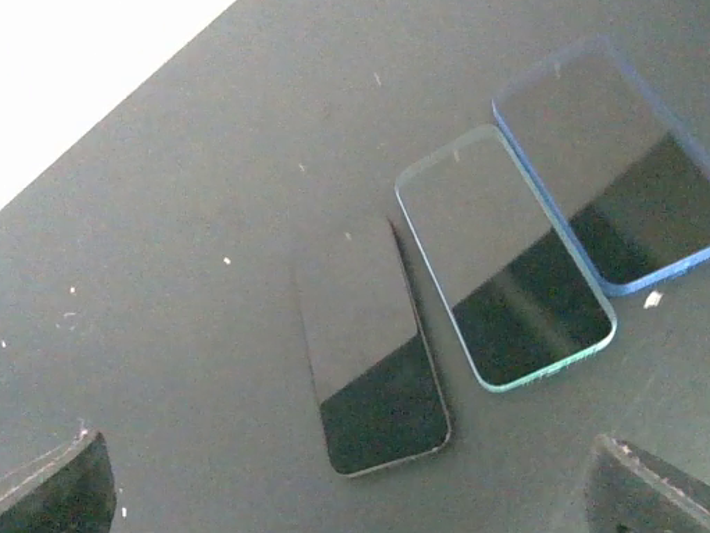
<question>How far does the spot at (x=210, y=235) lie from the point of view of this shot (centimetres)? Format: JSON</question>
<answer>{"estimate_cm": 40.9}</answer>
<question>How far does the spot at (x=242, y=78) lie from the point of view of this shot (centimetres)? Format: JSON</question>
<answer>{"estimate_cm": 47.2}</answer>
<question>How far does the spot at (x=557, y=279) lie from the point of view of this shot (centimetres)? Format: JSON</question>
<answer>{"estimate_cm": 27.4}</answer>
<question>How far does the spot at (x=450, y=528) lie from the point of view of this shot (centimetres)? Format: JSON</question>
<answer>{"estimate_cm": 25.4}</answer>
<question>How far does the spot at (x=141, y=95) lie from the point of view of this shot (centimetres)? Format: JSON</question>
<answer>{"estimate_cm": 53.5}</answer>
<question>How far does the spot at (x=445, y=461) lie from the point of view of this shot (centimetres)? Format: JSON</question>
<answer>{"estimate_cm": 26.8}</answer>
